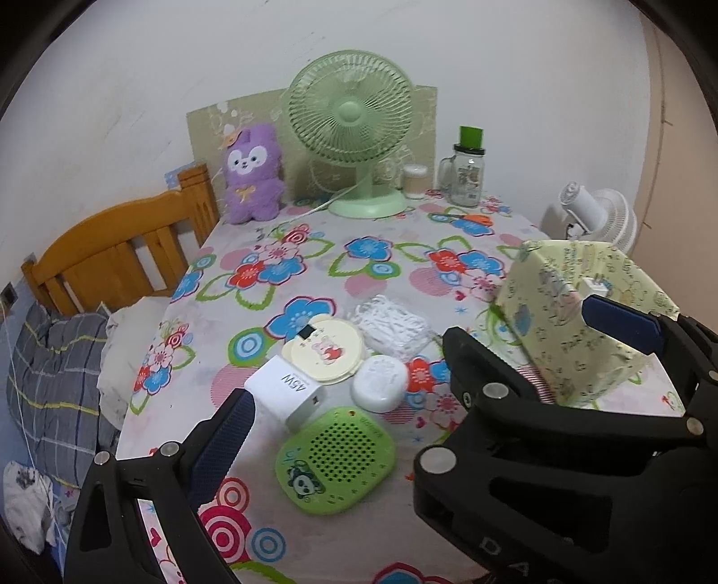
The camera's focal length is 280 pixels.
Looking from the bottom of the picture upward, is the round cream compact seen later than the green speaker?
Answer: Yes
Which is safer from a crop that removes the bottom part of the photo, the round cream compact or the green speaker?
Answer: The round cream compact
